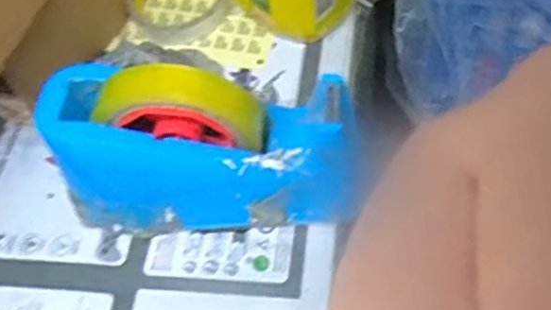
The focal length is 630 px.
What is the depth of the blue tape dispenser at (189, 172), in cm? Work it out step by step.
Endpoints: (36, 130), (361, 143)
True span: about 21.1 cm
Span in pixels = sqrt((361 - 36)^2 + (143 - 130)^2) = 325 px
Distance from the camera = focal length * true span / span in pixels = 630 * 21.1 / 325 = 40.9 cm
